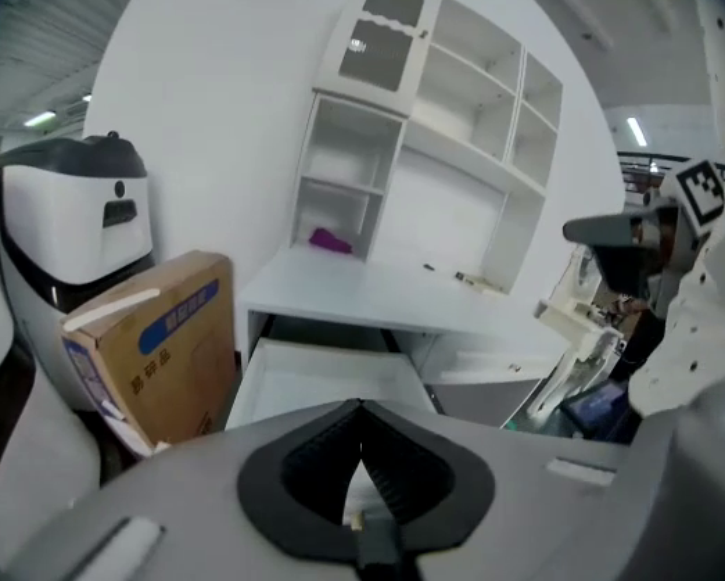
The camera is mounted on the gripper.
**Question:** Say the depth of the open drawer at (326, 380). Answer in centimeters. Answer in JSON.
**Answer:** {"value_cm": 44.2}

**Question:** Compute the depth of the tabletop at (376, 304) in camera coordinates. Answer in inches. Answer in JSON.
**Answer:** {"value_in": 16.6}

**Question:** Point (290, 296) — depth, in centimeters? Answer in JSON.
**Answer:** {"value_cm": 35.5}

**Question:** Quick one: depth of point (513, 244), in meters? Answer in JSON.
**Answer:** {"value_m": 0.859}

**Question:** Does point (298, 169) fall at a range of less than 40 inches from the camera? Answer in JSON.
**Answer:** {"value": true}

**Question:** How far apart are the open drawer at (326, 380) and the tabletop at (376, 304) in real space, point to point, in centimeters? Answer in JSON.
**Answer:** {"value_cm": 20.8}

